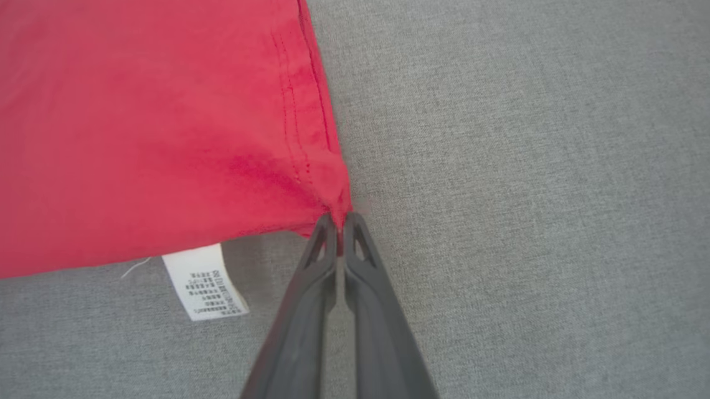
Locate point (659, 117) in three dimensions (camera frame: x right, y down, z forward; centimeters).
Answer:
(16.6, -4.5, 16.4)

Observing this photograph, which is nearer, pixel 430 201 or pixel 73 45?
pixel 430 201

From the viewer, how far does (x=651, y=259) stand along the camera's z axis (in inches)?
5.64

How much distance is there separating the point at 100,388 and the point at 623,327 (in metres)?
0.25

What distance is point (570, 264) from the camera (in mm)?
144

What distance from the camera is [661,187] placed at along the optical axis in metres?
0.15

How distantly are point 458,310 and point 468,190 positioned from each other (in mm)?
59

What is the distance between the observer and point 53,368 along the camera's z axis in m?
0.14

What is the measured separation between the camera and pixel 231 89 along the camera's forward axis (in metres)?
0.17

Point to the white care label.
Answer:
[205,284]

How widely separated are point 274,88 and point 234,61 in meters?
0.03

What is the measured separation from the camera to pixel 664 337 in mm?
134

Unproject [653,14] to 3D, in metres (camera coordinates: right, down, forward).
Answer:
(0.188, -0.117, 0.189)

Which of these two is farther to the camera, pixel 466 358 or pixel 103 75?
pixel 103 75

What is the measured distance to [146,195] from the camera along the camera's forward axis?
14.6cm

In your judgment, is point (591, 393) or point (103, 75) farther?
point (103, 75)

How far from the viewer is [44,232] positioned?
14.5cm

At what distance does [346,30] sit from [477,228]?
0.451ft
